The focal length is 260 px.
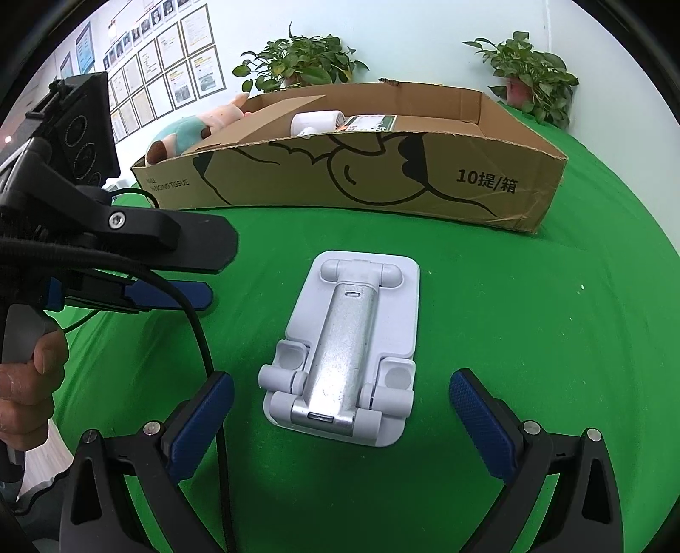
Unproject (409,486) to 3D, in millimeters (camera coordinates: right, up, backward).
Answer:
(31, -86, -93)

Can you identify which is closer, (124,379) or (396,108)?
(124,379)

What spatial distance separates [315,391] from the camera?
0.109 meters

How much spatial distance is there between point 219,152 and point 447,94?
16.24 inches

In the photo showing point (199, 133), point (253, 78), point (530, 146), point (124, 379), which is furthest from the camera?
point (253, 78)

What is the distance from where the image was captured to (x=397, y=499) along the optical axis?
0.294ft

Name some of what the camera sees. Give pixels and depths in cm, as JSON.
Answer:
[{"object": "plush toy", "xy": [187, 132], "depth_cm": 22.4}, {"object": "stand", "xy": [348, 348], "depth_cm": 12.0}, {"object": "green cloth", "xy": [510, 319], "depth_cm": 13.8}]

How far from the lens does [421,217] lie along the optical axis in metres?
0.203

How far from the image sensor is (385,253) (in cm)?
18.1

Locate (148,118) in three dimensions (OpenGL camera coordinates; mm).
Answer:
(-1438, 1326, -1218)

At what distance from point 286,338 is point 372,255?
0.246ft

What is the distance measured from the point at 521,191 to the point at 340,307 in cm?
16.0

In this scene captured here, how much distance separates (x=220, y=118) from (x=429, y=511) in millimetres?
427

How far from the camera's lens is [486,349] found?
0.128 meters

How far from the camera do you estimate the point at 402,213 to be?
208 mm

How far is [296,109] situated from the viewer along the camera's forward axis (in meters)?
0.271

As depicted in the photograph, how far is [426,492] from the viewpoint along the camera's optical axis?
9.0 cm

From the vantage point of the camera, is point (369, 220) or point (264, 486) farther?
point (369, 220)
